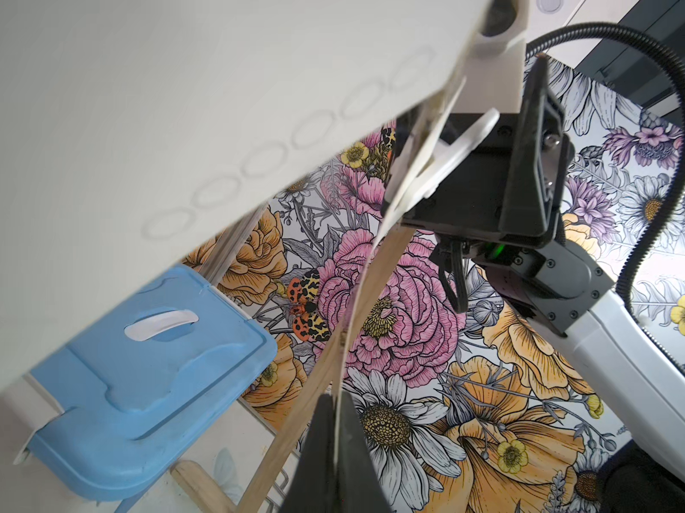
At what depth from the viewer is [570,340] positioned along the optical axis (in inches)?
9.58

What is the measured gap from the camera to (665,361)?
244mm

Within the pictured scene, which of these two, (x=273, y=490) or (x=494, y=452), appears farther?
(x=494, y=452)

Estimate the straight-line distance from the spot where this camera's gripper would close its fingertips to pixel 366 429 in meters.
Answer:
0.64

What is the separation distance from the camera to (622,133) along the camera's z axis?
58.9cm

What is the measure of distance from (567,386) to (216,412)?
659mm

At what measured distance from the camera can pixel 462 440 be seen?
0.62 meters

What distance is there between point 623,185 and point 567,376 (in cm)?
37.8

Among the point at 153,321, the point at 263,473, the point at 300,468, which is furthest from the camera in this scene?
the point at 263,473

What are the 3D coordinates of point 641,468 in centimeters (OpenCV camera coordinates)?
(27.8, 18.4, 27.8)

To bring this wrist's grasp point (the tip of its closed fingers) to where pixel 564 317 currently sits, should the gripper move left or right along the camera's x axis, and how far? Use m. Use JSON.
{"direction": "right", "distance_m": 0.179}

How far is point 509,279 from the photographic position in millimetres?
253

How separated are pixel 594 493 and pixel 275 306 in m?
0.74

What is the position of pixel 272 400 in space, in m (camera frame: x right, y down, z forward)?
(-0.168, 0.320, 0.690)

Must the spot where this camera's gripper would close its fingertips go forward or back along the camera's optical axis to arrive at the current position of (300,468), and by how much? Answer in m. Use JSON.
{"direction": "back", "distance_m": 0.030}

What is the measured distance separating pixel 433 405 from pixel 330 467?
2.136ft

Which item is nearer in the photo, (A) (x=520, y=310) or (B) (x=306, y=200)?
(A) (x=520, y=310)

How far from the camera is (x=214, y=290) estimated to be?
1.702ft

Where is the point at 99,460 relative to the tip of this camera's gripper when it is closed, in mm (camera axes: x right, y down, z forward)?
(-165, 83, 102)

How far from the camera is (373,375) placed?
65.5 cm

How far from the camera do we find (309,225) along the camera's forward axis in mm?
690

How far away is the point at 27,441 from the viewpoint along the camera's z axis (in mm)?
193

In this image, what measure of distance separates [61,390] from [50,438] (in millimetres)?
35

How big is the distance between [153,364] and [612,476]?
1.583 ft

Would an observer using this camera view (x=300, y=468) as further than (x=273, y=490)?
No

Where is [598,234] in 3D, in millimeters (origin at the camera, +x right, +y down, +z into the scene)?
(517, -42, 592)

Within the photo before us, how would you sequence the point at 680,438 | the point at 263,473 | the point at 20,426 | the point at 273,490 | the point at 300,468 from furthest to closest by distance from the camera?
1. the point at 273,490
2. the point at 263,473
3. the point at 680,438
4. the point at 20,426
5. the point at 300,468
